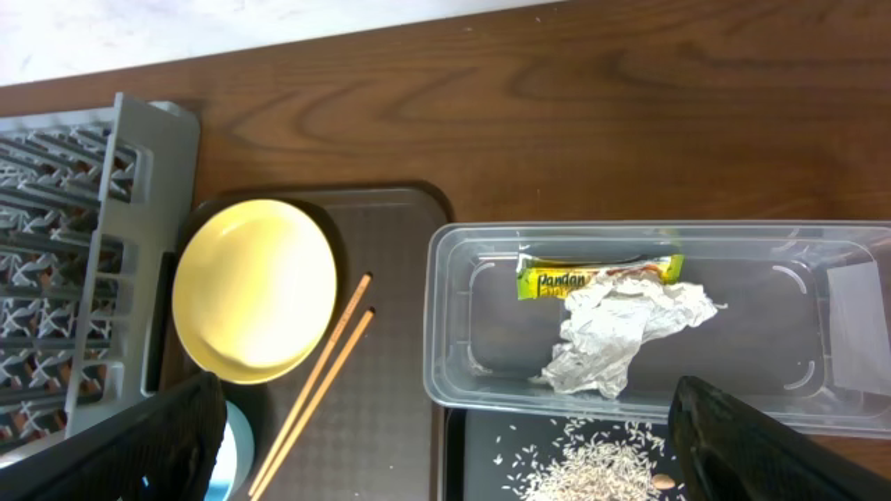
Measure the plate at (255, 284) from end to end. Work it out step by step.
Real size ≈ 18.8 cm
Endpoints: (254, 201), (254, 383)
Size in the image = 383 - 201 = 182 px
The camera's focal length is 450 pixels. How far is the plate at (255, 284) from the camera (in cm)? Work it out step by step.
Distance = focal length × real size / size in the image = 450 × 18.8 / 182 = 46.5 cm
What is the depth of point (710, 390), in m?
0.08
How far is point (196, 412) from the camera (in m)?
0.09
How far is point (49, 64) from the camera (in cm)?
57.2
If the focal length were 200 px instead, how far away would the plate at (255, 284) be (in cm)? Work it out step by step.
Distance = focal length × real size / size in the image = 200 × 18.8 / 182 = 20.7 cm
